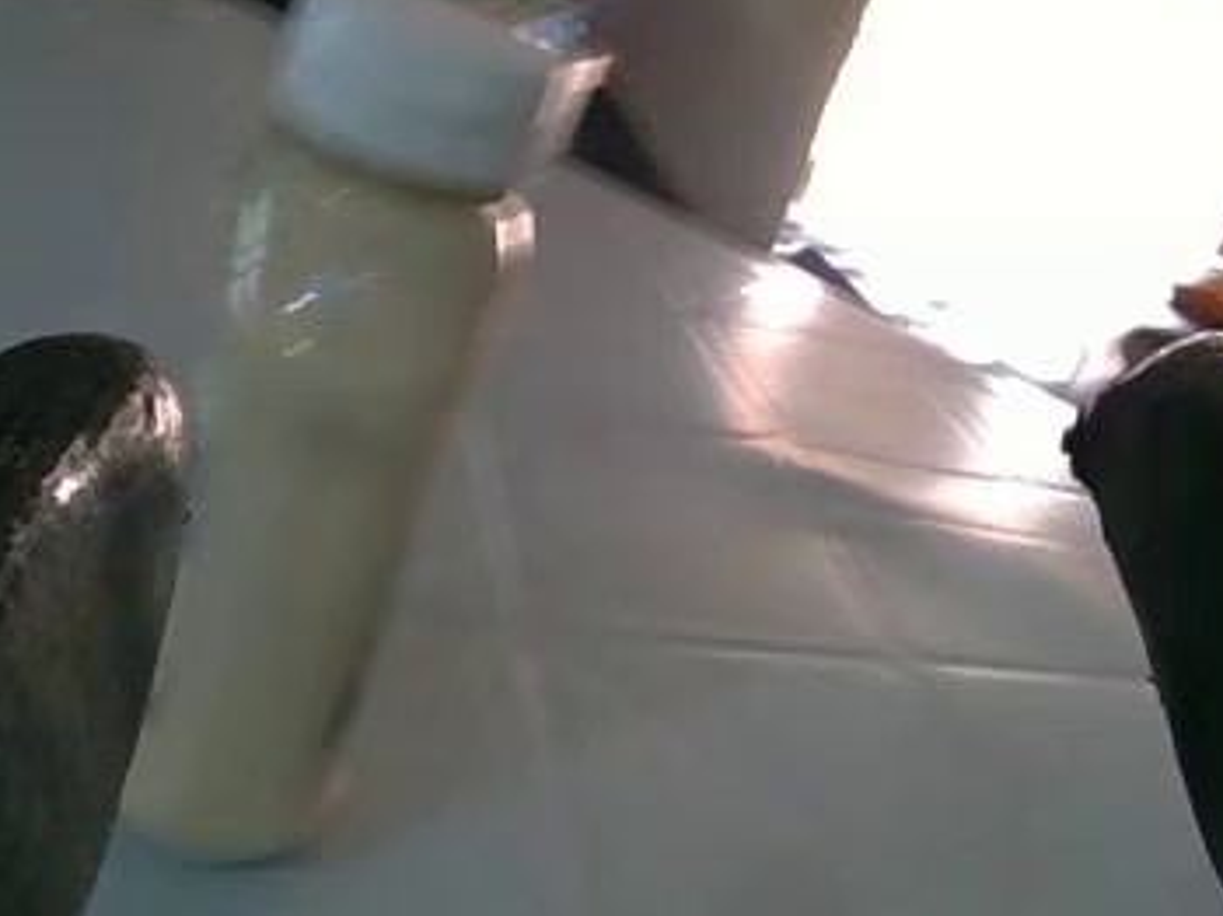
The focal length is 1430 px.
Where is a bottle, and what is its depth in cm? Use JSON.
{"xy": [344, 403], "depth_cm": 20.2}
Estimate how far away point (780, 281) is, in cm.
67.9
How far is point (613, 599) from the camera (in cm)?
36.2
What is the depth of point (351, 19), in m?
0.19
